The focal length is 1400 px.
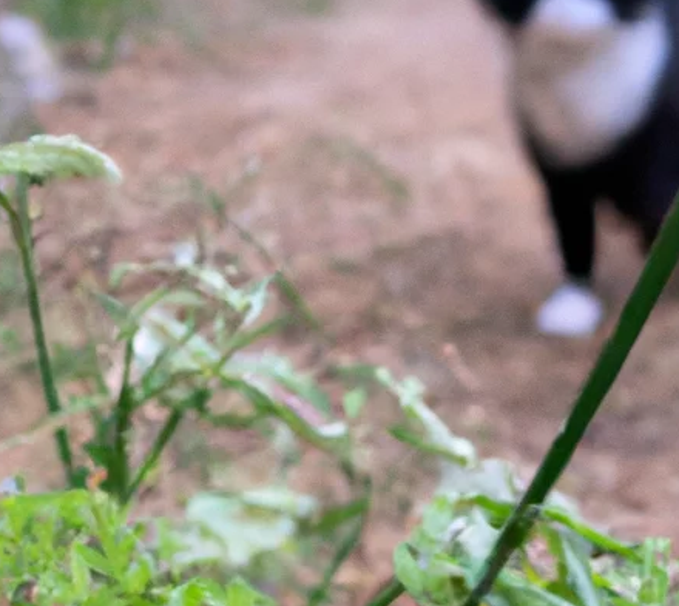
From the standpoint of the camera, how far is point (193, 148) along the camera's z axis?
176 cm

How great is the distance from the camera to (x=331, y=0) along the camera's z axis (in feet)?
8.71

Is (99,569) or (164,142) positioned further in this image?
(164,142)

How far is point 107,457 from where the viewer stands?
0.49 meters

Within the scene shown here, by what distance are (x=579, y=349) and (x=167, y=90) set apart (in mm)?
898

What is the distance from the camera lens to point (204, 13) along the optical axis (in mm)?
2533

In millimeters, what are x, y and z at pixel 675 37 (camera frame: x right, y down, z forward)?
(330, -261, 1381)

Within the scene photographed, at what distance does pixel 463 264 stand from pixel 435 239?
7 cm

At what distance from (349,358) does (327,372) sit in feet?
0.50

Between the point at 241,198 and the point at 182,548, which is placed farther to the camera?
the point at 241,198

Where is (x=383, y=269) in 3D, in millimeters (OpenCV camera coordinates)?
(48, -37, 1540)

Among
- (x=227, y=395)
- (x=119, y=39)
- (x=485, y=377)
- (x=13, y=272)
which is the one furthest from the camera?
(x=119, y=39)

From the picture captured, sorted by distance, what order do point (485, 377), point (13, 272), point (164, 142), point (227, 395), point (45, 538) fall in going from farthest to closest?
point (164, 142) > point (485, 377) > point (227, 395) > point (13, 272) > point (45, 538)

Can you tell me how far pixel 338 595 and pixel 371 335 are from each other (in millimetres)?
433

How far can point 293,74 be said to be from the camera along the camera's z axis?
2212 millimetres

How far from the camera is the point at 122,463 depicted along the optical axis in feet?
1.64

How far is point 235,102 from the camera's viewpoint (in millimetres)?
2039

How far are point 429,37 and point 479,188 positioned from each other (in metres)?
0.70

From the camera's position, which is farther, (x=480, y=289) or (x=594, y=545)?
(x=480, y=289)

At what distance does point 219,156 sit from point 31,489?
3.15 ft

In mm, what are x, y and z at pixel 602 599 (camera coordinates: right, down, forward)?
(69, 78, 373)

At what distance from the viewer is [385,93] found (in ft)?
7.05

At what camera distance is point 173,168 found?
5.18 feet
